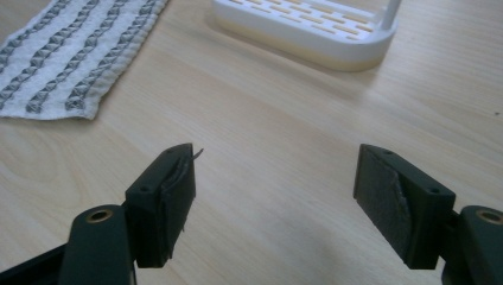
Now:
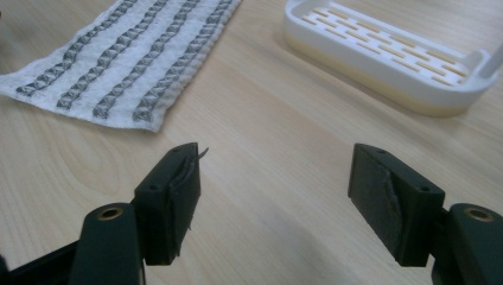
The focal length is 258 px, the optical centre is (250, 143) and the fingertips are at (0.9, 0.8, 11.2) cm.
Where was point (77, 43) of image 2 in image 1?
[8, 47]
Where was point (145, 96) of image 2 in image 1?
[76, 86]
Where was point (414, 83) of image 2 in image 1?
[332, 44]
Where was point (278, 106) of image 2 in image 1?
[209, 81]
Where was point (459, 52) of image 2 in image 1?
[370, 13]
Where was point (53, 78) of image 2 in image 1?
out of view
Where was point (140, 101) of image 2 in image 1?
[71, 92]
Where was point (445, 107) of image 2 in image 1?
[359, 61]
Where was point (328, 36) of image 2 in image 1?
[254, 12]
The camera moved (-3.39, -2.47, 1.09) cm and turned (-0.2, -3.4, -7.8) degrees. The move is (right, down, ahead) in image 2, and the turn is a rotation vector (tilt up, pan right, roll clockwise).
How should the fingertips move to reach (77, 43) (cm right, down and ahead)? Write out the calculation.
Match in image 1: (8, 47)
Lens distortion: small
Without the rotation = (8, 47) rotated by (0.2, 3.4, 7.8) degrees = (49, 21)
Disparity in x = 49 - 77 = -28 px
Pixels from centre = 49 - 250 = -201 px
Depth = (focal length * move right - pixels from centre * move ahead) / disparity = (258 * (-3.39) - (-201) * 1.09) / (-28) = (-874.62 - (-219.09)) / (-28) = -655.53 / (-28) = 23.4 cm
Right of the camera ~ -15.8 cm
Down from the camera ~ -9.2 cm
From the fingertips = (right, down, depth) - fingertips = (-15.8, -9.2, 23.4) - (0.9, 0.8, 11.2) = (-16.7, -10.0, 12.2) cm
Between the fingers? no
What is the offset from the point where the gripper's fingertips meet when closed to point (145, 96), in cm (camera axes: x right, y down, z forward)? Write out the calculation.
Match in image 1: (76, 86)
Lens distortion: small
Without the rotation = (76, 86) rotated by (0.2, 3.4, 7.8) degrees = (106, 66)
Disparity in x = 106 - 145 = -39 px
Pixels from centre = 106 - 250 = -144 px
Depth = (focal length * move right - pixels from centre * move ahead) / disparity = (258 * (-3.39) - (-144) * 1.09) / (-39) = (-874.62 - (-156.96)) / (-39) = -717.66 / (-39) = 18.4 cm
Right of the camera = (x - centre x) * depth / focal length = (145 - 250) * 18.4 / 258 = -7.5 cm
Down from the camera = (y - centre y) * depth / focal length = (96 - 143) * 18.4 / 258 = -3.4 cm
From the fingertips = (right, down, depth) - fingertips = (-7.5, -3.4, 18.4) - (0.9, 0.8, 11.2) = (-8.4, -4.2, 7.2) cm
Between the fingers? no
